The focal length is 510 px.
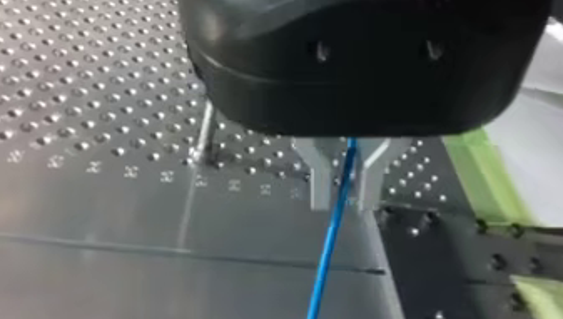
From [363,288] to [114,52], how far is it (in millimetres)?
245

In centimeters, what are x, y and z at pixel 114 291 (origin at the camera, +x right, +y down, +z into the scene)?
(-7.8, 6.2, 24.1)

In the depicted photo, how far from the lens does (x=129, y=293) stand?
0.242 meters

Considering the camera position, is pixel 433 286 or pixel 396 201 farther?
pixel 396 201

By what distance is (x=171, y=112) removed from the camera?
0.347 metres

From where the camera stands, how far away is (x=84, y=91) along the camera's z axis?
0.340m

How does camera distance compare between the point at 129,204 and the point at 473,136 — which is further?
the point at 473,136

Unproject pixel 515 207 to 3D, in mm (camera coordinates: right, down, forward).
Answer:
(176, 36, 373)

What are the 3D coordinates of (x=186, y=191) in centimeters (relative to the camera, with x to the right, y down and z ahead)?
(-5.5, 1.9, 29.9)

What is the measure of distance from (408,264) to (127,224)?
160mm

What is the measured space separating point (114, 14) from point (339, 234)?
258 millimetres

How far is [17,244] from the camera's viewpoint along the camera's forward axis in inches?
9.68

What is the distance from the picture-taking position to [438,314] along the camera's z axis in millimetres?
273

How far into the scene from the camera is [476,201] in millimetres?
366

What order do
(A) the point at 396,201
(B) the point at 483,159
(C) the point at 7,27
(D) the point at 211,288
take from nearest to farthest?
(D) the point at 211,288 < (A) the point at 396,201 < (C) the point at 7,27 < (B) the point at 483,159

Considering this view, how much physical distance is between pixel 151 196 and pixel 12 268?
0.077 metres

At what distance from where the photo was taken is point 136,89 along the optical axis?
0.355 m

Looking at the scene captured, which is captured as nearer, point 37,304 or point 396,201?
point 37,304

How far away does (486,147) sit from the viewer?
0.425 metres

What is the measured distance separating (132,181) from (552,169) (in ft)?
1.133

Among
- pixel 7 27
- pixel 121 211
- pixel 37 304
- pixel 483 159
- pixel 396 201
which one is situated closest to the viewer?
pixel 37 304

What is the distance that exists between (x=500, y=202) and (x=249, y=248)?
0.204 meters

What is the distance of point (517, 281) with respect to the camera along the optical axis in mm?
315
